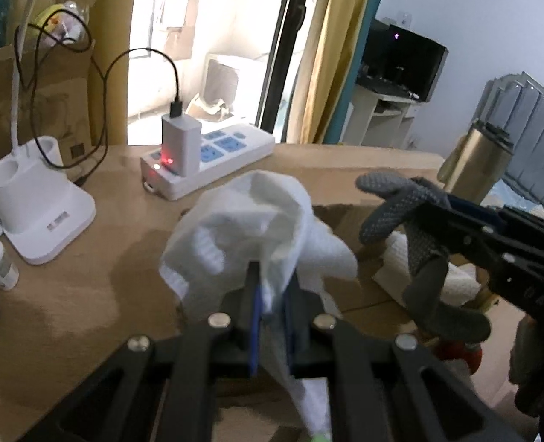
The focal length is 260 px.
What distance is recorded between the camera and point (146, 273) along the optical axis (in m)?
0.20

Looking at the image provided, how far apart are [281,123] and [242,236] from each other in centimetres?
130.8

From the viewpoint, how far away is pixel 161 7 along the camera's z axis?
57.37 inches

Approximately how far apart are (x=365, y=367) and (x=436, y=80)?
6.492 feet

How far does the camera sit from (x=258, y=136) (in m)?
0.37

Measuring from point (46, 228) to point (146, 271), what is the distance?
11.7cm

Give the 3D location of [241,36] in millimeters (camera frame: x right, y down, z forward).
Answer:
(-276, -1682, 1948)

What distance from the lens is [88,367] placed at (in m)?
0.13

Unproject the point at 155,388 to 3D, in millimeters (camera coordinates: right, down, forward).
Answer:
(-35, 52, 62)

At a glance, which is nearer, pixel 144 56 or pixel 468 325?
pixel 468 325

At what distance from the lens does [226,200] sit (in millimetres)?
133

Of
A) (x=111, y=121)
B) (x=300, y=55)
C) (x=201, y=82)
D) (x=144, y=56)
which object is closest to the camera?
(x=111, y=121)

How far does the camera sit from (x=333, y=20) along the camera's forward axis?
673 mm

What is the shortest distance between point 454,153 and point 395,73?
4.985 ft

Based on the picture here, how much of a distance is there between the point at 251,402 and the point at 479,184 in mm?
408

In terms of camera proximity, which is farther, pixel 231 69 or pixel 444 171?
pixel 231 69

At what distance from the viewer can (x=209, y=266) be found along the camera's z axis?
12.2 cm

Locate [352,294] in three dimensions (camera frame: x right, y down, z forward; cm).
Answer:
(7.4, 6.9, 22.8)

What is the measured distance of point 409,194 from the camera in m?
0.14

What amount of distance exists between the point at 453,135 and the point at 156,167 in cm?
220.4

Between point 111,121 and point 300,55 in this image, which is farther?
point 300,55

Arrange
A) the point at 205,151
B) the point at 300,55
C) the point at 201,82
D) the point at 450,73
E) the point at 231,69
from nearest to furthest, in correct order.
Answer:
the point at 205,151, the point at 300,55, the point at 450,73, the point at 231,69, the point at 201,82

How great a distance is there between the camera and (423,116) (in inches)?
67.26
